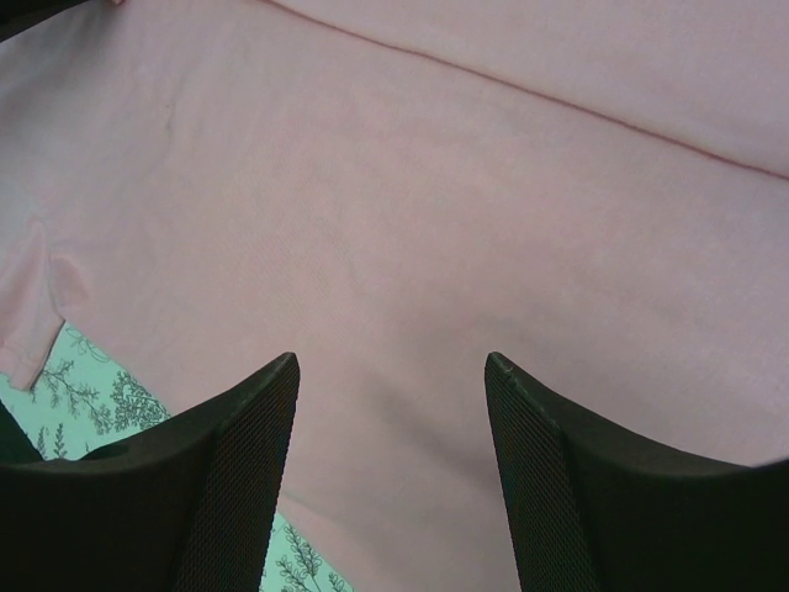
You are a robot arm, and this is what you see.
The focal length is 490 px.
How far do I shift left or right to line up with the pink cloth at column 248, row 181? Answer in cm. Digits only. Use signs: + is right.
-7.8
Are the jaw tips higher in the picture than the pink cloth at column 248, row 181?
no
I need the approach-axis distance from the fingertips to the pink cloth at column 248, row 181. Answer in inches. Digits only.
5.2
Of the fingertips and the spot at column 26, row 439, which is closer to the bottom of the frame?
the spot at column 26, row 439
